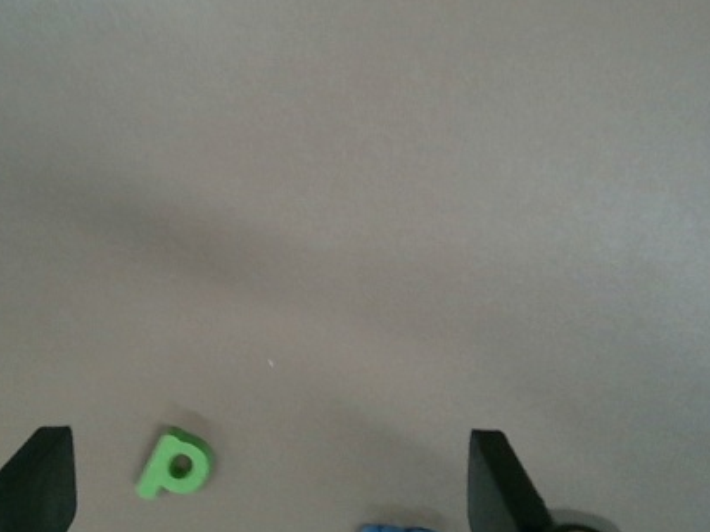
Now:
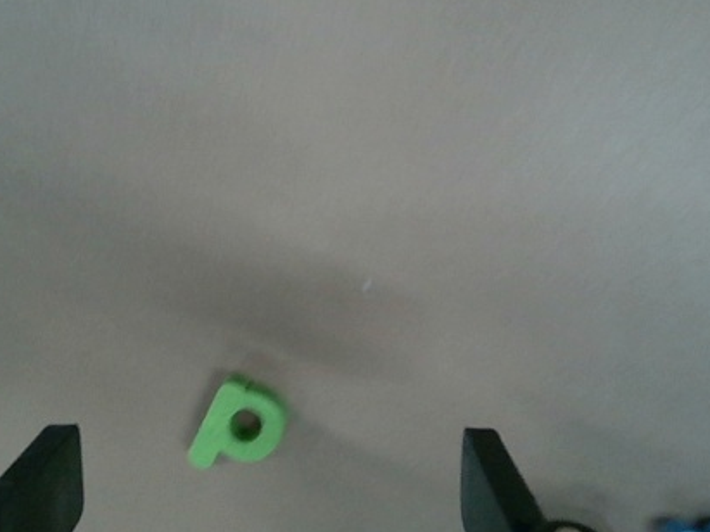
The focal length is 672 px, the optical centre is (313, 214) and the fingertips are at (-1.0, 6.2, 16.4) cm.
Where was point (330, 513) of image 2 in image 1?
out of view
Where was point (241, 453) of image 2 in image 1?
[176, 486]
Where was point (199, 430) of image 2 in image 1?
[145, 468]
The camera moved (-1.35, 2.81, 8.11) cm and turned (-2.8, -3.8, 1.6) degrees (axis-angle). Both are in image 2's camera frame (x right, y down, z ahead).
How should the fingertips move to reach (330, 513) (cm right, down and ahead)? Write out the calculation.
Match in image 1: out of view, so can't triangulate
Estimated depth ~ 22.0 cm
Right of the camera = (x - centre x) * depth / focal length = (330 - 313) * 22.0 / 672 = 0.6 cm
Down from the camera = (y - centre y) * depth / focal length = (513 - 214) * 22.0 / 672 = 9.8 cm
Offset = (right, down, depth) - fingertips = (0.6, 9.8, 22.0) - (-1.0, 6.2, 16.4) = (1.6, 3.6, 5.6) cm
Between the fingers? no
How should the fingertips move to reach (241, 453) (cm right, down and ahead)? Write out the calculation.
Match in image 1: (176, 486)
Lens distortion: small, but there's too little parallax to triangulate reliably
Estimated depth ~ 21.2 cm
Right of the camera = (x - centre x) * depth / focal length = (241 - 313) * 21.2 / 672 = -2.3 cm
Down from the camera = (y - centre y) * depth / focal length = (453 - 214) * 21.2 / 672 = 7.5 cm
Offset = (right, down, depth) - fingertips = (-2.3, 7.5, 21.2) - (-1.0, 6.2, 16.4) = (-1.3, 1.3, 4.8) cm
Between the fingers? no
